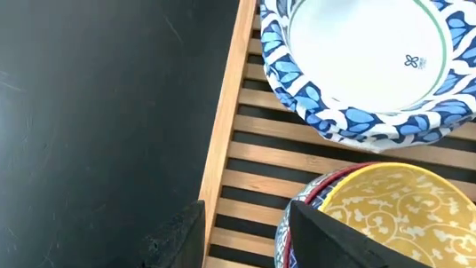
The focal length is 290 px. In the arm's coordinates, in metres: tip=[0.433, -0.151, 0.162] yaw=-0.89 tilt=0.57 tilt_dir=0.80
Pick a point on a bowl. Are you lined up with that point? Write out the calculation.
Bowl: pixel (384, 67)
Going straight down, the gripper lands at: (246, 219)
Gap right in the image ≈ 0.117 m
Gap up in the image ≈ 0.124 m
Image right, in the arm's axes = (cos(yaw), sin(yaw)) = (cos(-0.89), sin(-0.89)) = (0.629, -0.777)
Image up, in the arm's axes = (-sin(yaw), cos(yaw)) = (0.777, 0.629)
Move = gap right × image right + gap up × image up = 0.117 × (0.629, -0.777) + 0.124 × (0.777, 0.629) = (0.170, -0.013) m
Target = tip + move = (0.433, -0.151) + (0.170, -0.013) = (0.603, -0.164) m
Length of the move = √(0.170² + (-0.013)²) = 0.170 m
Lined up (within 0.02 m)? 0.170 ≥ 0.02, so no
